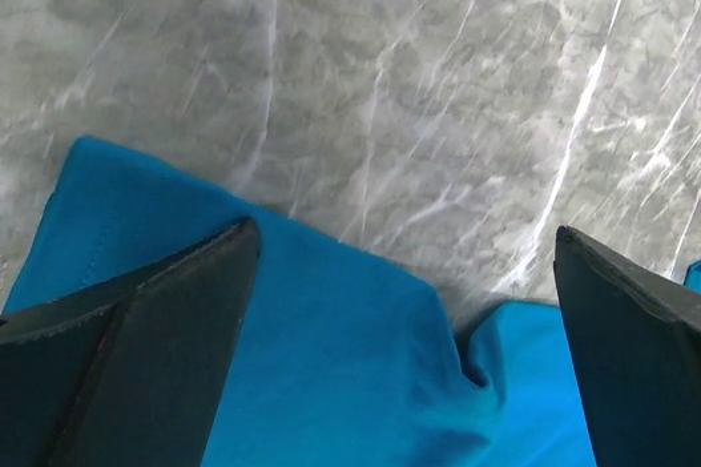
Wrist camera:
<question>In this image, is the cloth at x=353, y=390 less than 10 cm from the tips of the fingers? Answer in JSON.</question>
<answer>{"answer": true}</answer>
